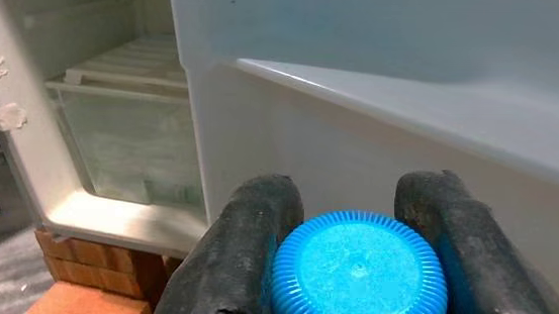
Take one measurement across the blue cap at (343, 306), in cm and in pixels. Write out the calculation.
Real span ≈ 2.8 cm
Opposite edges: (273, 306), (446, 306)
Apparent span = 446 - 273 = 173 px
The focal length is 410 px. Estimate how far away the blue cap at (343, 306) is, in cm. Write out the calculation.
Depth = focal length · real span / apparent span = 410 · 2.8 / 173 = 6.6 cm
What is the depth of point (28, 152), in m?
0.669
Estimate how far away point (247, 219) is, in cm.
7.1
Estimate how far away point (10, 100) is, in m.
0.624
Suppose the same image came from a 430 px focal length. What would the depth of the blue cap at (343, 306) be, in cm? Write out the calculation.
Depth = focal length · real span / apparent span = 430 · 2.8 / 173 = 7.0 cm
